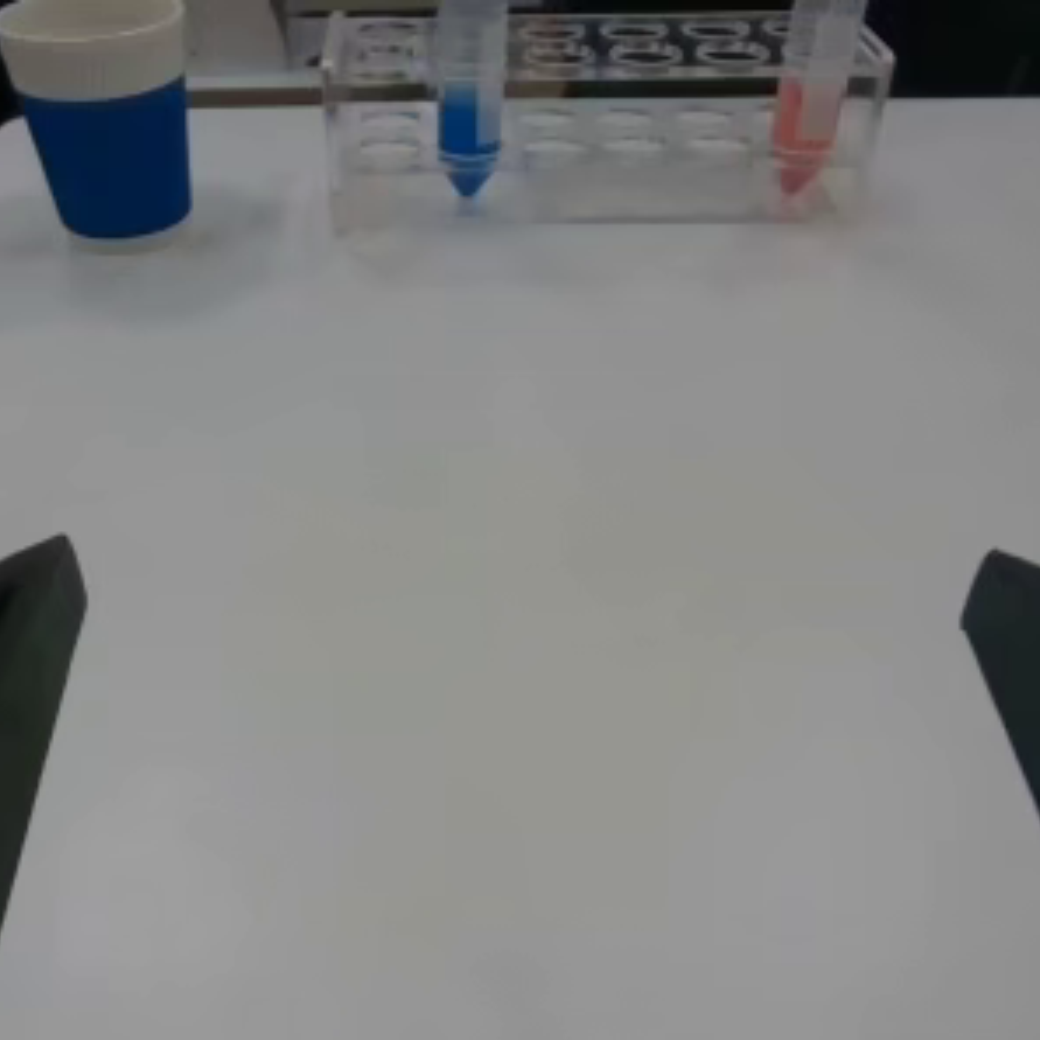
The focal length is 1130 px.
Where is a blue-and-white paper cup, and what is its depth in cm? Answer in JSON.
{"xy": [131, 159], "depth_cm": 47.1}
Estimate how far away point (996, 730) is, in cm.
28.9
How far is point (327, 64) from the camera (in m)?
0.487
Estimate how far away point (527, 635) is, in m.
0.319
